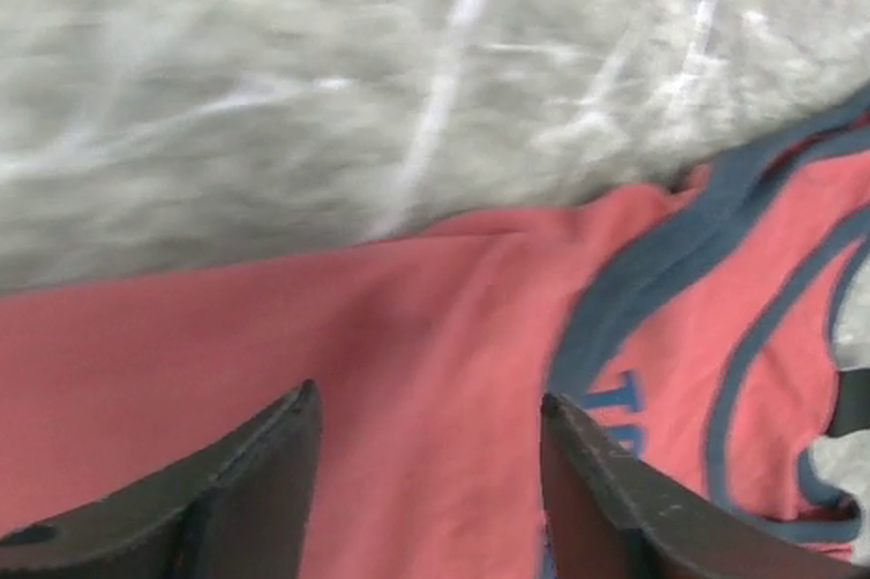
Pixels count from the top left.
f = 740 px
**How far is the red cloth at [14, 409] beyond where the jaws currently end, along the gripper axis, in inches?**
0.4 inches

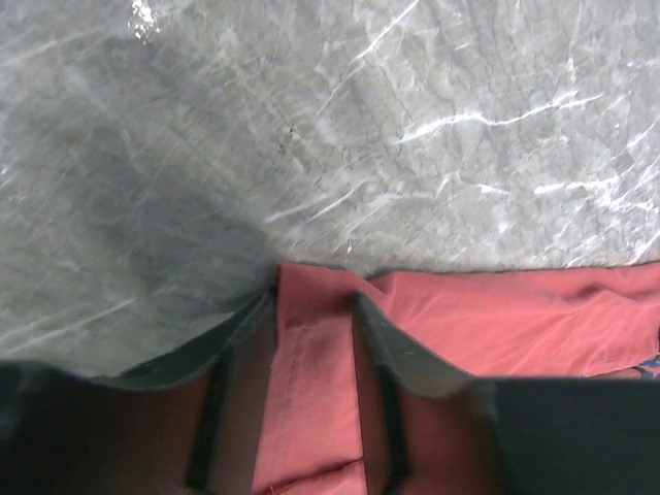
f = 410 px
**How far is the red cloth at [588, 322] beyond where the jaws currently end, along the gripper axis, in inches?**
2.7 inches

